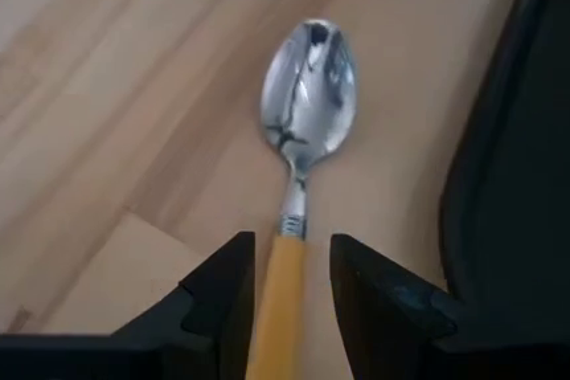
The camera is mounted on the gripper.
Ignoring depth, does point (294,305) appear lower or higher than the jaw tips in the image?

In the image, point (294,305) appears lower than the jaw tips.

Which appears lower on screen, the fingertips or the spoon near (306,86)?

In the 2D image, the fingertips appear lower than the spoon near (306,86).

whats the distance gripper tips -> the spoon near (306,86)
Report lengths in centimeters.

Close to 9.4 centimeters.

